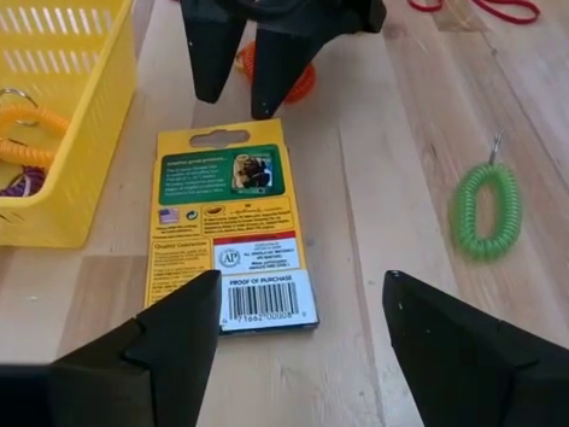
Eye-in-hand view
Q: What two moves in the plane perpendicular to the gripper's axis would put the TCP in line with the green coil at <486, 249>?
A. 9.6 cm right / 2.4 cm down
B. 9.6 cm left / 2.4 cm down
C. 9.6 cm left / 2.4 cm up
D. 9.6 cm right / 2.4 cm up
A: A. 9.6 cm right / 2.4 cm down
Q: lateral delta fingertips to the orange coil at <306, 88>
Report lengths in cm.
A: 1.6 cm right.
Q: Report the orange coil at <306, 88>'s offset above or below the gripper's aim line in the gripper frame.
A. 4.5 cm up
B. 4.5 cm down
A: A. 4.5 cm up
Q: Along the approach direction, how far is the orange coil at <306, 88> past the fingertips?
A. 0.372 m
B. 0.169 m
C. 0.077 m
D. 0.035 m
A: B. 0.169 m
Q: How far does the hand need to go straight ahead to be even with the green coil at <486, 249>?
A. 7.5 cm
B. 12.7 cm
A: A. 7.5 cm
